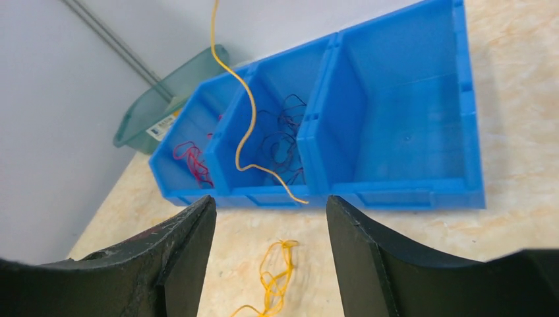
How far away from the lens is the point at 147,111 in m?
0.891

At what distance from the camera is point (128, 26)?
0.816 meters

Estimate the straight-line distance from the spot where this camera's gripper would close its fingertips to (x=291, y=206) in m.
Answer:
0.224

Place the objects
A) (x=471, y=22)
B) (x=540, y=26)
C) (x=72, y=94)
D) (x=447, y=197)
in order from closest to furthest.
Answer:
(x=447, y=197) < (x=540, y=26) < (x=471, y=22) < (x=72, y=94)

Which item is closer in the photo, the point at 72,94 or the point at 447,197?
the point at 447,197

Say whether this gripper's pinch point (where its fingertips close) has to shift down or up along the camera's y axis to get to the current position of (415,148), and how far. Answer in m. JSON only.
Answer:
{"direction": "up", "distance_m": 0.035}

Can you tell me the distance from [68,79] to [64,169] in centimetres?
24.2

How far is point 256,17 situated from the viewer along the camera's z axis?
2.273ft

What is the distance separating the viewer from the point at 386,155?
1.209 ft

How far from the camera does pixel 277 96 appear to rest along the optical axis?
508 mm

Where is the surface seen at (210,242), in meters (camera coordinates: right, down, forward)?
(-0.033, 0.040, 0.137)

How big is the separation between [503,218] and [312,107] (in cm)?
21.5

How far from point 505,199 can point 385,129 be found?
0.539 ft

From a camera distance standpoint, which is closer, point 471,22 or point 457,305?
point 457,305

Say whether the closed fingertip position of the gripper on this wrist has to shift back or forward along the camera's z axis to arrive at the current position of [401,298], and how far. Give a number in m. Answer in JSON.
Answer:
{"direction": "back", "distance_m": 0.086}

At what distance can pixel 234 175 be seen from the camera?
0.409 metres

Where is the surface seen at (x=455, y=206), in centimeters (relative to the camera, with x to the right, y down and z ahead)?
(16.2, 4.2, 26.2)

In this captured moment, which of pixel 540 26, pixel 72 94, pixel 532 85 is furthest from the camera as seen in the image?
pixel 72 94

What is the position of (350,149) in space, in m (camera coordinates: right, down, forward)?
(0.092, -0.014, 0.371)

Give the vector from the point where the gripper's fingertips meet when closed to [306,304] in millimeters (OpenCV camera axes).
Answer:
(34, 136, 160)

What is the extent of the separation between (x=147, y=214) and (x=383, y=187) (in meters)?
0.500

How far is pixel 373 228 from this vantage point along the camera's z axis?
0.098 meters

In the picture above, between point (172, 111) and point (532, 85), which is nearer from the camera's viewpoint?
point (532, 85)

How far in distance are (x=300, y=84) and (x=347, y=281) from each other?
0.416m

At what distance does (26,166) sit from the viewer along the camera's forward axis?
665mm

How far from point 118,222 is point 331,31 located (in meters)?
0.660

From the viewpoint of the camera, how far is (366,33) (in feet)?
1.261
